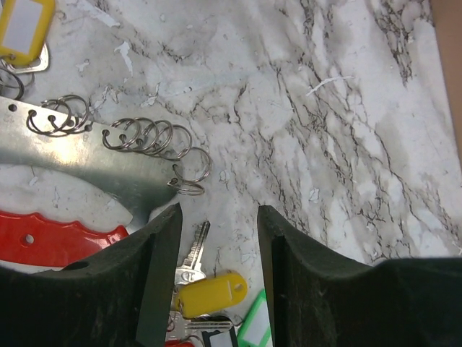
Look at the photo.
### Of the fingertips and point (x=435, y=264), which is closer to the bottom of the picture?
point (x=435, y=264)

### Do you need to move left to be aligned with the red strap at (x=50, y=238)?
yes

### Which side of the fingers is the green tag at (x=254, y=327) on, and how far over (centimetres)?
2.2 centimetres to the right

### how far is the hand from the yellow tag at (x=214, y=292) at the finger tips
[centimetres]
7.0 centimetres

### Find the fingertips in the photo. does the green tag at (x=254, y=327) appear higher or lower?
lower

